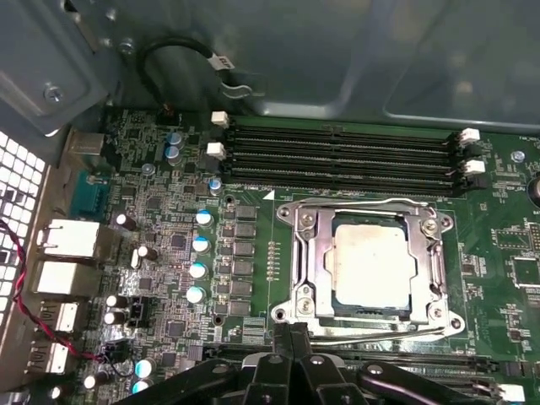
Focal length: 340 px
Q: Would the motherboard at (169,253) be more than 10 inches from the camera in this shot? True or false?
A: False.
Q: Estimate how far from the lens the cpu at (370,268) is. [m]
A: 0.180 meters.
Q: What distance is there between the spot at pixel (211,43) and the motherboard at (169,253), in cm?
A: 11.2 centimeters.
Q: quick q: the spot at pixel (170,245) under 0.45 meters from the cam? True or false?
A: True.
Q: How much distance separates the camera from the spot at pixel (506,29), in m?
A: 0.145 meters.
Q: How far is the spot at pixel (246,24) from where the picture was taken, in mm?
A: 152 millimeters.
